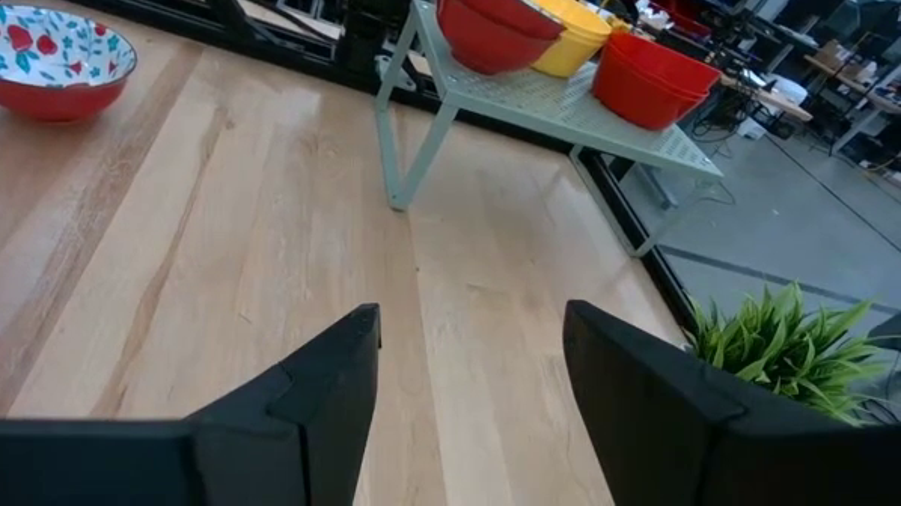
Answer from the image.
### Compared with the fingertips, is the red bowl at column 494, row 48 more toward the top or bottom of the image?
Top

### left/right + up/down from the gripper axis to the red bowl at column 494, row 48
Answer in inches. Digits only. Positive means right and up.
2.0, 2.4

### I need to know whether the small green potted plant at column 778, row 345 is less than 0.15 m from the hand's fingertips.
No

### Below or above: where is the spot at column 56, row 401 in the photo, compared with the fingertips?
Below

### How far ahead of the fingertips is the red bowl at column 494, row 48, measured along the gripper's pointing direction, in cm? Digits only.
34.4

